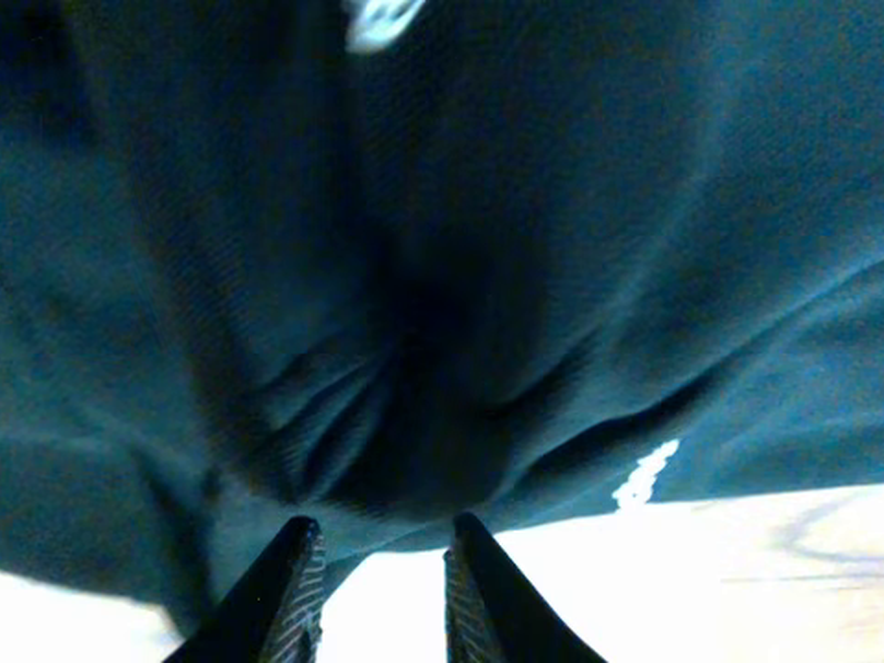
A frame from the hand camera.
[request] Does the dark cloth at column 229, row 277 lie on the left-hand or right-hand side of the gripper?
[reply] left
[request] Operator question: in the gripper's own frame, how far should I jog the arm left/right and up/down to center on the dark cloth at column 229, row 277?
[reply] left by 0.024 meters, then up by 0.036 meters
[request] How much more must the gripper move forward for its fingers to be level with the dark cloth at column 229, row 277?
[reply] 0.025 meters
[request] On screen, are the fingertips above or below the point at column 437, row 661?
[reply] above
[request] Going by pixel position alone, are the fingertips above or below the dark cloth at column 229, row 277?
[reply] below
